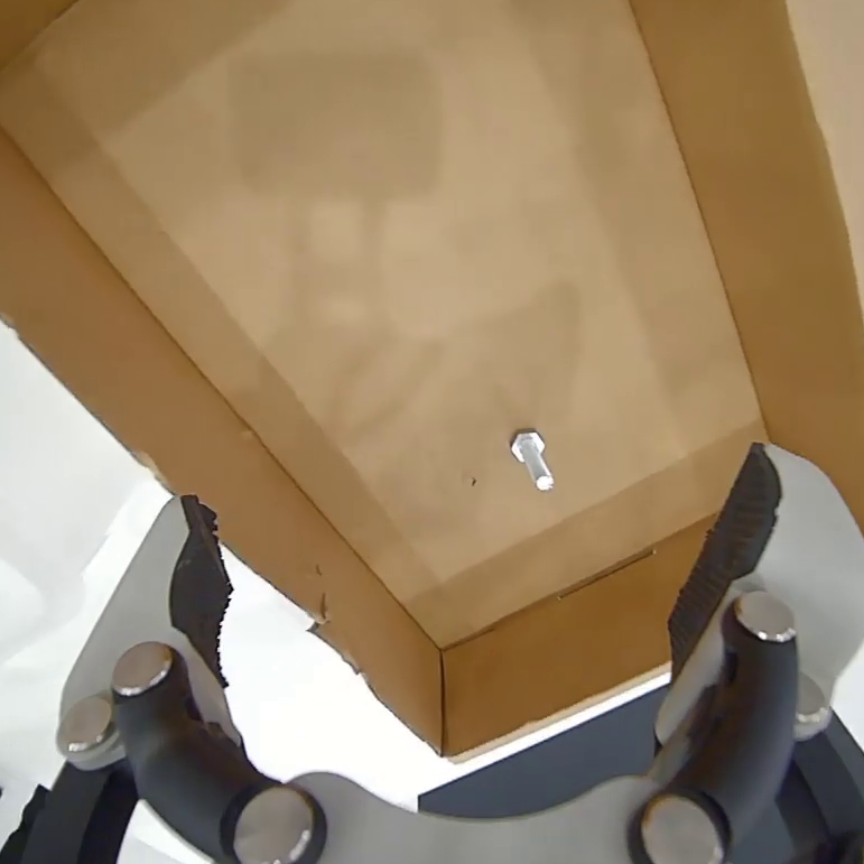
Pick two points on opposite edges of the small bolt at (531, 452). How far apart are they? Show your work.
Actual span ~ 2.9 cm
Opposite edges: (517, 432), (554, 484)
Apparent span = sqrt((554 - 517)**2 + (484 - 432)**2) = 64 px
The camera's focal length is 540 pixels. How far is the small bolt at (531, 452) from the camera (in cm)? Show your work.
Depth = focal length * actual span / apparent span = 540 * 2.9 / 64 = 24.5 cm
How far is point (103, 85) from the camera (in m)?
0.17
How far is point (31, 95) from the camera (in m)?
0.17
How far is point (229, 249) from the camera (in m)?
0.20
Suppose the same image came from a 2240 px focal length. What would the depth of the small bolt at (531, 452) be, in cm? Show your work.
Depth = focal length * actual span / apparent span = 2240 * 2.9 / 64 = 101.5 cm
